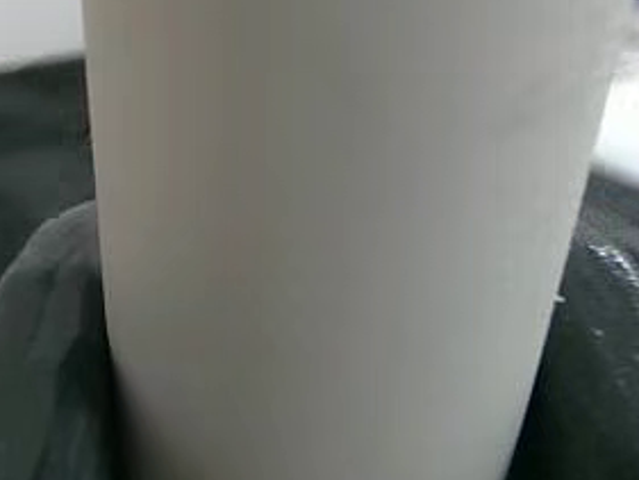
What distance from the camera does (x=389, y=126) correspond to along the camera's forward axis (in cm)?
5.3

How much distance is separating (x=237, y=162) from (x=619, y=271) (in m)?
0.034

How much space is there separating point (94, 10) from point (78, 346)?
0.024 m

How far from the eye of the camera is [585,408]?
0.065 meters

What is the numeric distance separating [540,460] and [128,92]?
0.039 meters

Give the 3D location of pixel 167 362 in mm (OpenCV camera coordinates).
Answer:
(-10, 8, 62)

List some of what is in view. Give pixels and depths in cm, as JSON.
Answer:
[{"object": "leg", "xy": [342, 92], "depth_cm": 5.2}]

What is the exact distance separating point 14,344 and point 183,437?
0.044 ft

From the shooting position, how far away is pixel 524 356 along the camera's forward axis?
65 mm

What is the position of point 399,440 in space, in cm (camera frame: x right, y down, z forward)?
(0.5, 1.3, 6.2)

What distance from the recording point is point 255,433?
6.1 cm

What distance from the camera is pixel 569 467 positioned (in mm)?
66

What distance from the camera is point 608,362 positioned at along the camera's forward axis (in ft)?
0.215

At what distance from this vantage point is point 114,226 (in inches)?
2.43

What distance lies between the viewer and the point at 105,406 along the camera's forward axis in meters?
0.066
